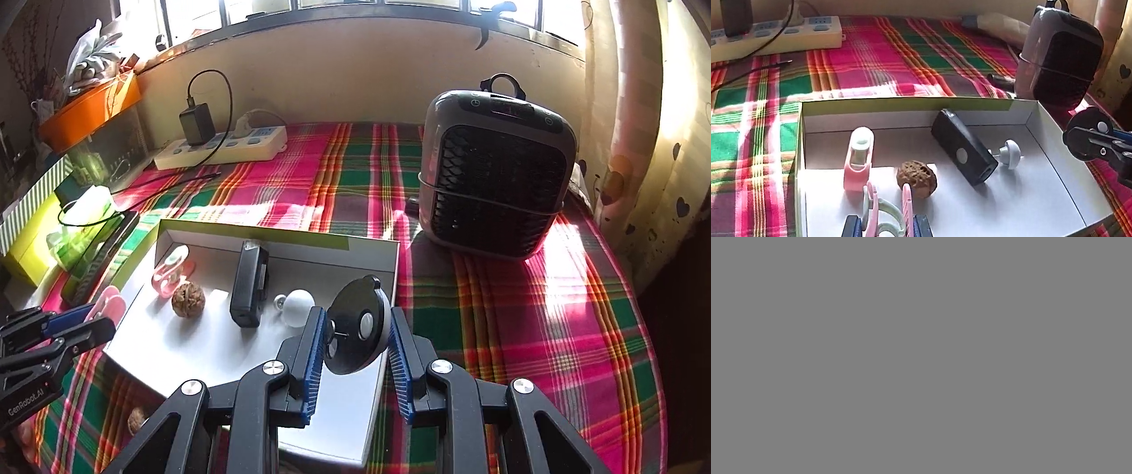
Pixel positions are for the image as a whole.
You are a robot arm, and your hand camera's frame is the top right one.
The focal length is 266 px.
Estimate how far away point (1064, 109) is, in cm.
30.2
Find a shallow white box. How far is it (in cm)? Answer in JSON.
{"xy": [1016, 220], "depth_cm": 19.0}
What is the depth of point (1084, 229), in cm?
14.9
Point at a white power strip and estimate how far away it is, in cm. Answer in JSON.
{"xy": [756, 43], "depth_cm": 30.8}
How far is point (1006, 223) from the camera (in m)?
0.187
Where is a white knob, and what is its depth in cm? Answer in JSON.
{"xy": [1009, 154], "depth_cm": 21.0}
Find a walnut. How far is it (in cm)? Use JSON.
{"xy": [916, 178], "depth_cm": 17.7}
